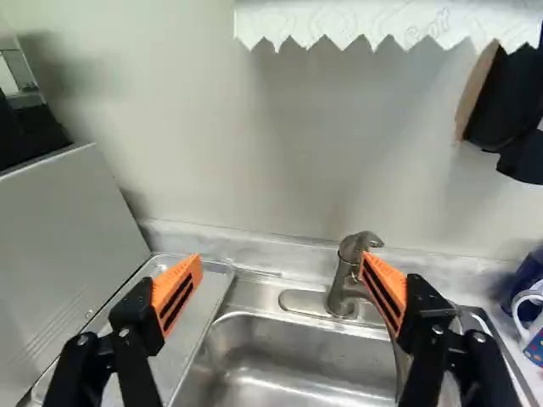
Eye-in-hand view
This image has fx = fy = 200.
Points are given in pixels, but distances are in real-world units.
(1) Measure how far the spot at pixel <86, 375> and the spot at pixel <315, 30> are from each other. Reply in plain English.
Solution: From the spot at pixel <86, 375> to the spot at pixel <315, 30> it is 0.230 metres.
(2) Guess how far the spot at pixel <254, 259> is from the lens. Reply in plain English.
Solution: The depth at the spot at pixel <254, 259> is 0.517 metres.
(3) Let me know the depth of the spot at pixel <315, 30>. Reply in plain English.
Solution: In this image, the depth of the spot at pixel <315, 30> is roughly 0.132 metres.
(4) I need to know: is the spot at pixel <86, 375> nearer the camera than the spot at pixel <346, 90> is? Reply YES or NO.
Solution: YES
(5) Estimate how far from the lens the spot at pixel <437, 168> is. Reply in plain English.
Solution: Looking through the camera, the spot at pixel <437, 168> is about 0.349 metres away.
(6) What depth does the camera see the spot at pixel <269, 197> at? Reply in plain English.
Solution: The spot at pixel <269, 197> lies at roughly 0.444 metres from the camera.
